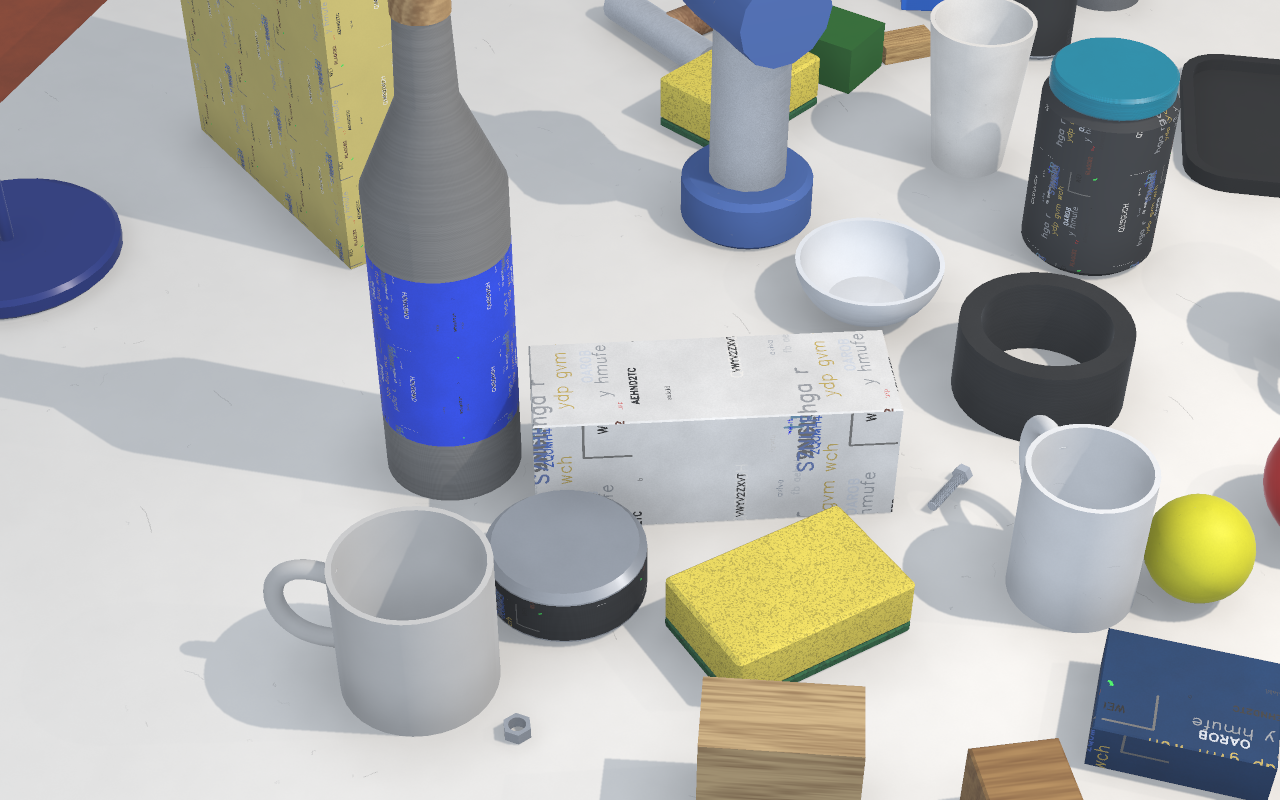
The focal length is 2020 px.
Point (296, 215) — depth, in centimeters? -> About 132.1 cm.
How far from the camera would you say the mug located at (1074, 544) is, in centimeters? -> Depth: 100.4 cm.
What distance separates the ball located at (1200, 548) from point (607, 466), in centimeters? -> About 30.8 cm apart.
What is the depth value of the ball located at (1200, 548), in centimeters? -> Its depth is about 102.2 cm.
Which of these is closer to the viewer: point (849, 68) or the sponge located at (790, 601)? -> Pretty sure it's the sponge located at (790, 601).
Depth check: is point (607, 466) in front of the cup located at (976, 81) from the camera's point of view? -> Yep.
